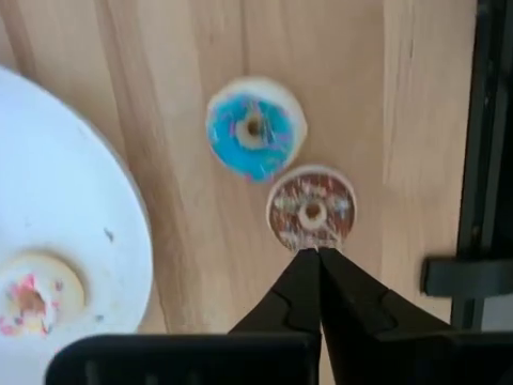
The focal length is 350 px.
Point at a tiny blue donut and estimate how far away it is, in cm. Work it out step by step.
Location: (255, 127)
Edge pixels: (220, 92), (290, 162)
Size in the image = √((290 - 220)² + (162 - 92)²) = 99 px
Actual size ≈ 4.8 cm
Depth = focal length · actual size / size in the image = 350 · 4.8 / 99 = 17.0 cm
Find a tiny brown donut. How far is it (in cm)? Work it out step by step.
Location: (311, 202)
Edge pixels: (267, 210), (354, 204)
Size in the image = √((354 - 267)² + (210 - 204)²) = 87 px
Actual size ≈ 4.5 cm
Depth = focal length · actual size / size in the image = 350 · 4.5 / 87 = 18.1 cm
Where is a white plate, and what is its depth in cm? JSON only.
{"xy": [37, 191], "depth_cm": 19.1}
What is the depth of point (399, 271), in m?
0.209
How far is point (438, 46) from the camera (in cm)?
16.8
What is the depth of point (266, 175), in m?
0.172
